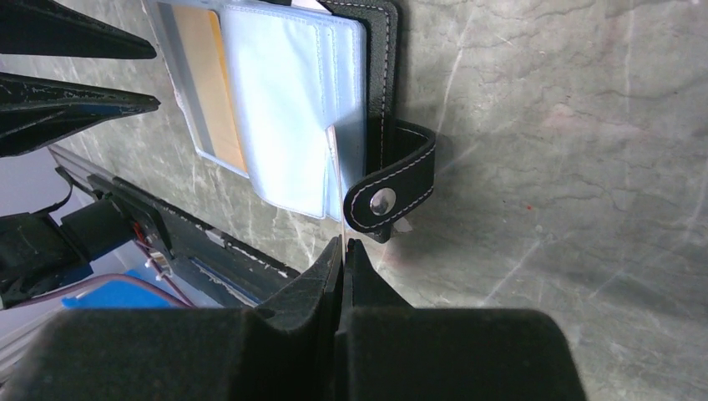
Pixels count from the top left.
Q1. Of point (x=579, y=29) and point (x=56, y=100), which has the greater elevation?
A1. point (x=56, y=100)

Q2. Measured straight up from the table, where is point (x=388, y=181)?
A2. about 2.6 cm

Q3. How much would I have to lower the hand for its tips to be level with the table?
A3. about 2.9 cm

